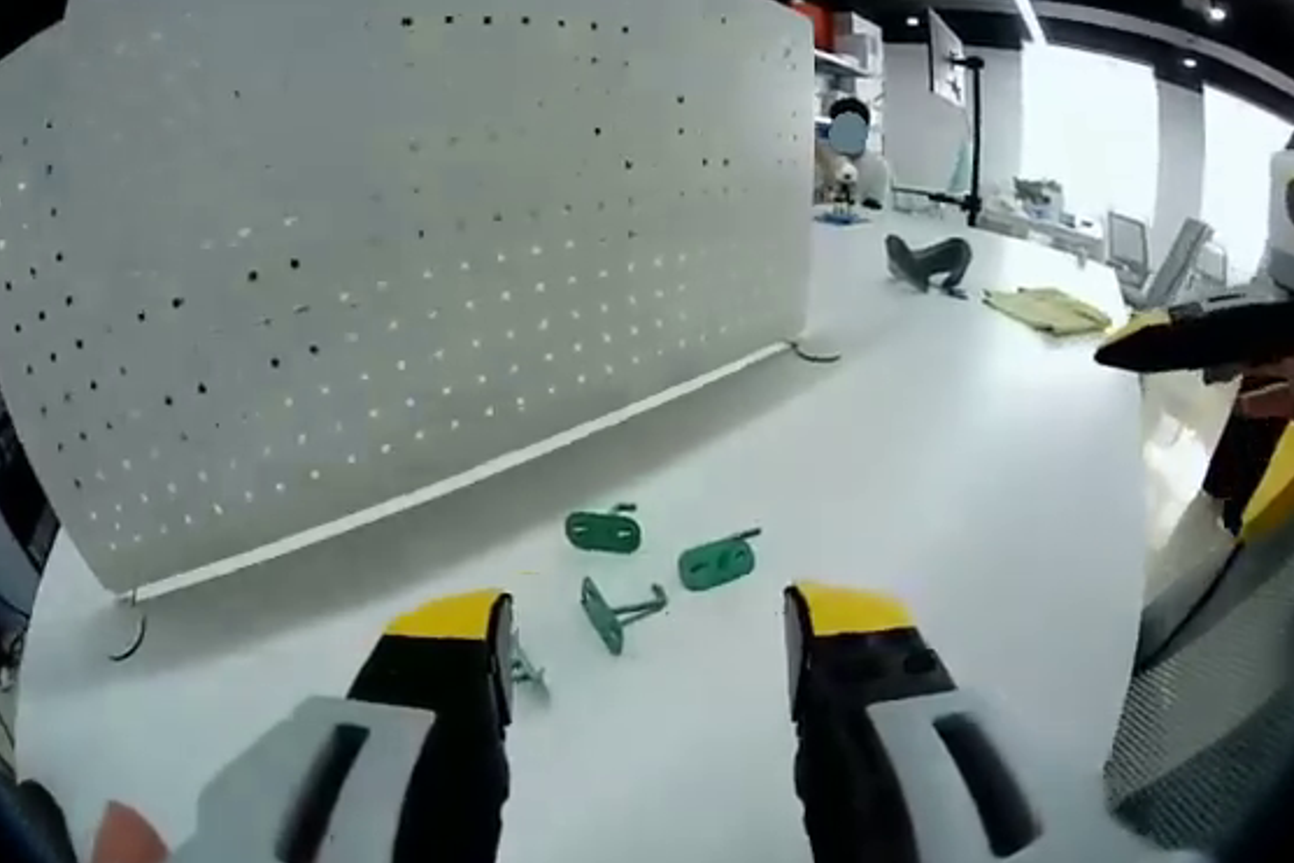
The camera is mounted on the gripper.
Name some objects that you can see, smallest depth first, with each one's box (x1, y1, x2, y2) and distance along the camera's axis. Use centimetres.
green plastic hook: [580, 577, 668, 656], 21.3 cm
green plastic hook: [677, 528, 761, 591], 25.3 cm
green plastic hook: [566, 502, 642, 554], 27.1 cm
dark gray curved object: [887, 235, 973, 298], 75.2 cm
computer monitor: [926, 9, 968, 109], 141.2 cm
white shelf: [815, 49, 873, 77], 332.1 cm

